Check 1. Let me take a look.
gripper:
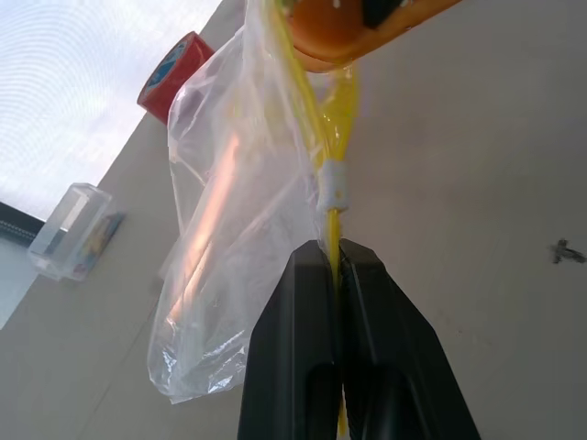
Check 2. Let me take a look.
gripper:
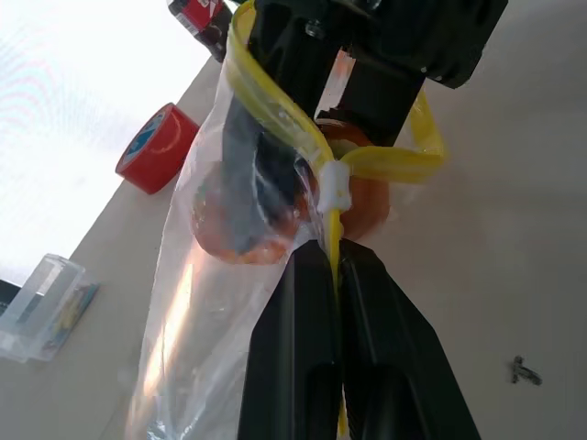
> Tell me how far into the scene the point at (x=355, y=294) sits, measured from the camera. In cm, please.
7.0
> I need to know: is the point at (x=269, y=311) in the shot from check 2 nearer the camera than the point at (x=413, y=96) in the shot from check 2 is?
Yep.
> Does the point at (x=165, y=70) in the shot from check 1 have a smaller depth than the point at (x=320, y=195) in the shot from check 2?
Nope.
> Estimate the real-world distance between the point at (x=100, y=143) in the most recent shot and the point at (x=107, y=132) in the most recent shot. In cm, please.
2.8
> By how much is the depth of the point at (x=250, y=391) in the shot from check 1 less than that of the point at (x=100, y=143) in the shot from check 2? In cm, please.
69.9
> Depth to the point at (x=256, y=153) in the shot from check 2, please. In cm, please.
12.0
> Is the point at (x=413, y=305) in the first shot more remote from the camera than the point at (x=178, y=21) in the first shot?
Nope.
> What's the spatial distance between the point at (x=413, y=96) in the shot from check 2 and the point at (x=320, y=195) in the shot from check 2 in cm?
6.9
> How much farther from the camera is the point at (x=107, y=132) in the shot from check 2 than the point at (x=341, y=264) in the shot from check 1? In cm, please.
68.2
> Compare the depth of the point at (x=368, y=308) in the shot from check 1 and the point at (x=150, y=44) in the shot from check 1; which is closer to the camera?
point at (x=368, y=308) in the shot from check 1
